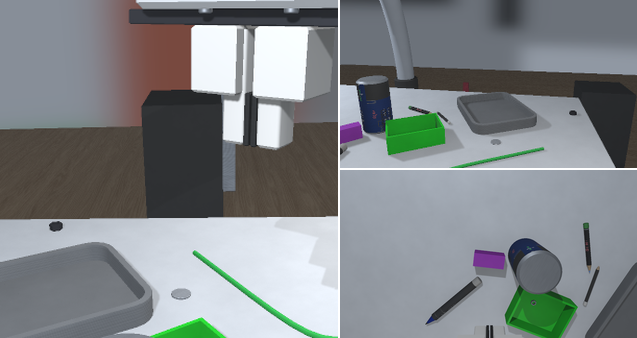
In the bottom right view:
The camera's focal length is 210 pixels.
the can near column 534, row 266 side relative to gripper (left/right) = right
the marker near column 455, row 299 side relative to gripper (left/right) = left
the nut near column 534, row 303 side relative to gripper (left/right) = right
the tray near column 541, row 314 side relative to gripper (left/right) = right
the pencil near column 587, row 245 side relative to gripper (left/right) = right
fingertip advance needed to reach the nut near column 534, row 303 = 9.6 in
